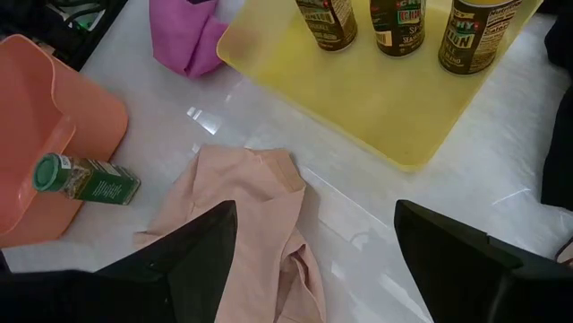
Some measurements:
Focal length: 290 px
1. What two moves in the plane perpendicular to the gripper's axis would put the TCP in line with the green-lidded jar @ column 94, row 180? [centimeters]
Move 25.1 centimeters to the left and 8.8 centimeters down.
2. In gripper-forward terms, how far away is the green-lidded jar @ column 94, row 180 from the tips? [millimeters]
223 millimeters forward.
